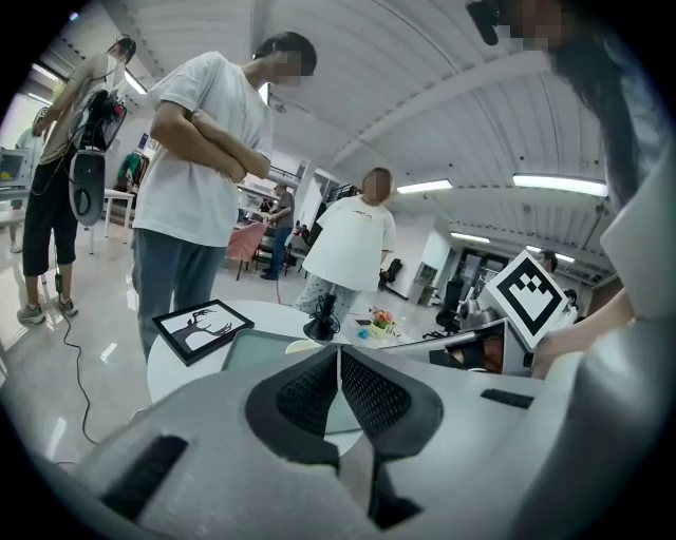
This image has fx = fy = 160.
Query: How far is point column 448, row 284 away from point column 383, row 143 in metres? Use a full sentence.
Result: A string stretched from point column 448, row 284 to point column 383, row 143 would measure 2.64 metres.
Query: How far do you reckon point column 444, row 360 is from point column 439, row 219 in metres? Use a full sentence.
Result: The vector from point column 444, row 360 to point column 439, row 219 has a length of 5.55 metres.
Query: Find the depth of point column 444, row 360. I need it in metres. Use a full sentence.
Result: Point column 444, row 360 sits 0.09 metres from the camera.
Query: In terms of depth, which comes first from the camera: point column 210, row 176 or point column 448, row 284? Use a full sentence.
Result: Of point column 210, row 176 and point column 448, row 284, the camera is closer to point column 210, row 176.
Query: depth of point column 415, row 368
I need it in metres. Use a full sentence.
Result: The distance between the lens and point column 415, row 368 is 0.07 metres.
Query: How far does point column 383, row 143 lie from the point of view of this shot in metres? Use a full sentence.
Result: Point column 383, row 143 has a depth from the camera of 2.33 metres.
